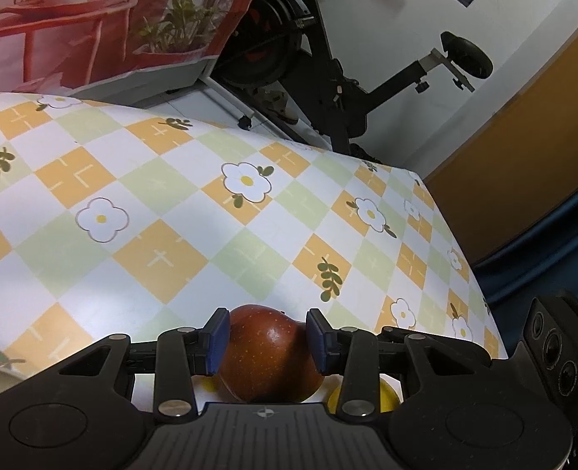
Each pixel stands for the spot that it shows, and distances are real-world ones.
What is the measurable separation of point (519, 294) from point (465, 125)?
828mm

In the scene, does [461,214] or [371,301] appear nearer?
[371,301]

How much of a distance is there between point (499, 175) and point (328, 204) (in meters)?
0.660

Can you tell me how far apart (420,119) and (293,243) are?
1240 mm

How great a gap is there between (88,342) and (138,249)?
0.081m

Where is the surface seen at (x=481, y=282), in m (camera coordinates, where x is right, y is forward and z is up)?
(0.634, 0.872, -0.150)

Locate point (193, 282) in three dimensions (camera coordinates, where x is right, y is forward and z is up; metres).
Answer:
(-0.071, 0.226, -0.036)

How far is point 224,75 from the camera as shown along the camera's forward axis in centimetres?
120.6

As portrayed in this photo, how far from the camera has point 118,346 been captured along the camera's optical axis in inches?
3.31

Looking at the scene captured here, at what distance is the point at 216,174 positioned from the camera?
30.2 centimetres

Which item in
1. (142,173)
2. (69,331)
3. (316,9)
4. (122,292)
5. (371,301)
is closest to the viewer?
(69,331)

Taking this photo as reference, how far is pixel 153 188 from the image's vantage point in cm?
25.1

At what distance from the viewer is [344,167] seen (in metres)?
0.448

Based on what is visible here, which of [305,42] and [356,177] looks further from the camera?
[305,42]

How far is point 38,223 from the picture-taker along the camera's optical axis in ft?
0.578

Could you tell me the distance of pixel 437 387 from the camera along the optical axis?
0.063m

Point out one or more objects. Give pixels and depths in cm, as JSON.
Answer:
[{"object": "exercise bike", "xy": [335, 78], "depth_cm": 95.6}, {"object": "apple", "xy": [271, 357], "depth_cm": 14.7}]

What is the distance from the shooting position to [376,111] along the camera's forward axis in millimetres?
1327
